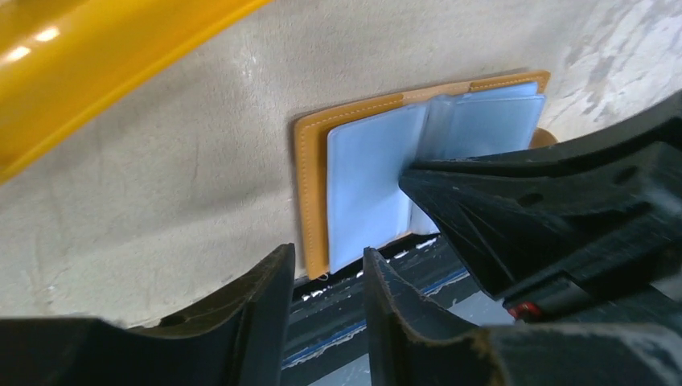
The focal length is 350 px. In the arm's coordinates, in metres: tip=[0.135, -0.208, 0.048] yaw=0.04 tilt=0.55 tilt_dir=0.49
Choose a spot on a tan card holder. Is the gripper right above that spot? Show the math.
Tan card holder: pixel (310, 193)
Where the gripper would land: (292, 204)
Gap right in the image ~ 0.009 m
Gap up in the image ~ 0.005 m
Image right, in the arm's axes = (cos(yaw), sin(yaw)) = (cos(0.04), sin(0.04)) = (0.999, 0.040)
Image up, in the arm's axes = (-sin(yaw), cos(yaw)) = (-0.040, 0.999)
Move = gap right * image right + gap up * image up = 0.009 * (0.999, 0.040) + 0.005 * (-0.040, 0.999) = (0.009, 0.005) m
Target = tip + move = (0.135, -0.208) + (0.009, 0.005) = (0.144, -0.203) m
Length of the move = sqrt(0.009**2 + 0.005**2) = 0.010 m
Lined up (within 0.02 m)? 0.010 < 0.02, so yes
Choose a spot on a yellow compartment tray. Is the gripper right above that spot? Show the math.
Yellow compartment tray: pixel (81, 64)
Where the gripper would land: (292, 204)
Gap right in the image ~ -0.059 m
Gap up in the image ~ 0.086 m
Image right, in the arm's axes = (cos(yaw), sin(yaw)) = (cos(0.04), sin(0.04)) = (0.999, 0.040)
Image up, in the arm's axes = (-sin(yaw), cos(yaw)) = (-0.040, 0.999)
Move = gap right * image right + gap up * image up = -0.059 * (0.999, 0.040) + 0.086 * (-0.040, 0.999) = (-0.062, 0.084) m
Target = tip + move = (0.135, -0.208) + (-0.062, 0.084) = (0.073, -0.124) m
Length of the move = sqrt((-0.062)**2 + 0.084**2) = 0.104 m
Lined up (within 0.02 m)? 0.104 >= 0.02, so no
